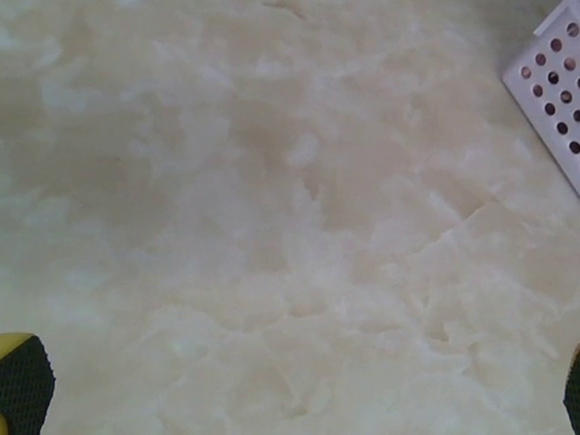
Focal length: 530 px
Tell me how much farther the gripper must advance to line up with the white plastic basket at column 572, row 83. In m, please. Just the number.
0.250

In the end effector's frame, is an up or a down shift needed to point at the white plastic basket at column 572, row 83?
down

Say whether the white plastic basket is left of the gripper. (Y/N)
N.

